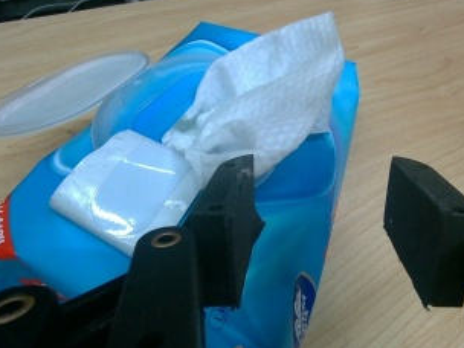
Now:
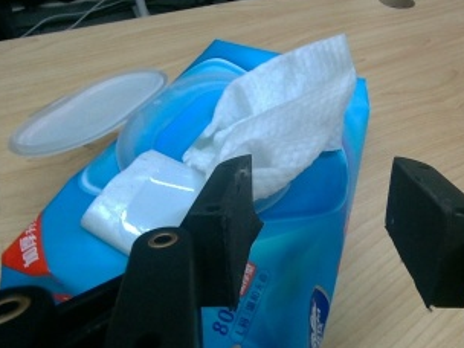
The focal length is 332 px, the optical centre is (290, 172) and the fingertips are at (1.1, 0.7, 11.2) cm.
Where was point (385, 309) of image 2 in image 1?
[374, 296]
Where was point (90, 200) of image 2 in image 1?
[60, 180]
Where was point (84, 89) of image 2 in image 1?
[63, 71]
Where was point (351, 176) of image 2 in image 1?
[339, 160]
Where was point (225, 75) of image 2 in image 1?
[209, 56]
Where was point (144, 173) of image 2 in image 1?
[118, 153]
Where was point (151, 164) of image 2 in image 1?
[127, 143]
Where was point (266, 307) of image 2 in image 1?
[248, 293]
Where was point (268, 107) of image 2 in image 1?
[252, 87]
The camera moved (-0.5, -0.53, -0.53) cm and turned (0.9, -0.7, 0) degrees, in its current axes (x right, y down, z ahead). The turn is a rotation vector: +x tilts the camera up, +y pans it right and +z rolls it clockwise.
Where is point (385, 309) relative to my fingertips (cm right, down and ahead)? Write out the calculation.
Same point in image 1: (374, 296)
Lens distortion: small
Without the rotation = (374, 296) rotated by (-0.9, 0.7, 0) degrees = (379, 302)
Disparity in y = 302 - 309 = -7 px, too small to triangulate
Depth ≈ 17.7 cm
Right of the camera = (x - centre x) × depth / focal length = (385 - 290) × 17.7 / 332 = 5.1 cm
Down from the camera = (y - centre y) × depth / focal length = (309 - 172) × 17.7 / 332 = 7.3 cm
Offset = (right, down, depth) - fingertips = (5.1, 7.3, 17.7) - (1.1, 0.7, 11.2) = (4.0, 6.6, 6.5) cm
Would the fingertips close on that exact spot? no
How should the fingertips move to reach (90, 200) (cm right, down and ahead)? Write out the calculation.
Same point in image 1: (60, 180)
Lens distortion: small
Without the rotation = (60, 180) rotated by (-0.9, 0.7, 0) degrees = (66, 185)
Disparity in x = 66 - 90 = -24 px
Pixels from centre = 66 - 290 = -224 px
Depth = (focal length × move right - pixels from centre × move ahead) / disparity = (332 × (-0.5) - (-224) × (-0.53)) / (-24) = (-166 - 118.72) / (-24) = -284.72 / (-24) = 11.9 cm
Right of the camera = (x - centre x) × depth / focal length = (90 - 290) × 11.9 / 332 = -7.2 cm
Down from the camera = (y - centre y) × depth / focal length = (200 - 172) × 11.9 / 332 = 1.0 cm
Offset = (right, down, depth) - fingertips = (-7.2, 1.0, 11.9) - (1.1, 0.7, 11.2) = (-8.3, 0.3, 0.7) cm
Would the fingertips close on that exact spot? no
